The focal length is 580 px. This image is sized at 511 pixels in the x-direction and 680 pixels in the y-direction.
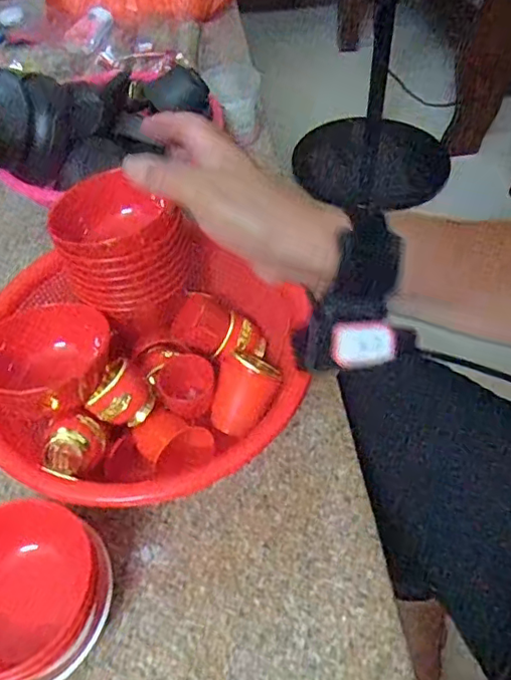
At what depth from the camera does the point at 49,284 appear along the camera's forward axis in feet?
1.511

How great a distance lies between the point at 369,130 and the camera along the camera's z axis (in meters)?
1.531

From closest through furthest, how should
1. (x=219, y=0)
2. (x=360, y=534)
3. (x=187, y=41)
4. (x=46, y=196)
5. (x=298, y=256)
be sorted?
(x=298, y=256) → (x=360, y=534) → (x=46, y=196) → (x=187, y=41) → (x=219, y=0)

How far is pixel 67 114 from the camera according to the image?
1.876ft

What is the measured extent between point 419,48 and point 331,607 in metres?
1.227

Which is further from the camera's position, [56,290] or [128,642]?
[56,290]

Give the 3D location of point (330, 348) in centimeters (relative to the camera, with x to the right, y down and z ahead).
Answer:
(4.3, 0.4, 34.0)

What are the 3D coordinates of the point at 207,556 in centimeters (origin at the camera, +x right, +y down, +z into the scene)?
(-3.5, 15.6, 43.7)

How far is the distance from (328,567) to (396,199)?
1.345 meters

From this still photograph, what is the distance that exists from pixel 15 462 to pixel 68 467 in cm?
4.2

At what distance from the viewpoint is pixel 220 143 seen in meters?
0.342

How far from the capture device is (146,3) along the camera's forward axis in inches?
37.66

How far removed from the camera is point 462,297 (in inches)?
13.35

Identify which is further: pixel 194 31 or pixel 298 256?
pixel 194 31

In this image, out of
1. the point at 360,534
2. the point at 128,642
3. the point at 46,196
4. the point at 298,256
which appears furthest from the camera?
the point at 46,196

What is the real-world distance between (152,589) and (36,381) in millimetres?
178

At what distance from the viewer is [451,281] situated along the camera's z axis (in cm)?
33.6

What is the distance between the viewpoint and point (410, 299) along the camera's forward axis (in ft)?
1.129

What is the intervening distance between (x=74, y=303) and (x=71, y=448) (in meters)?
0.118

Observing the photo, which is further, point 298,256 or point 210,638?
point 210,638

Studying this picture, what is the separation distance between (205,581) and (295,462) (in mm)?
113

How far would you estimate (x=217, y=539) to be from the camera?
44.4 cm

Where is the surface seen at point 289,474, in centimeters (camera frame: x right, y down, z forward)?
(2.6, 10.6, 47.6)
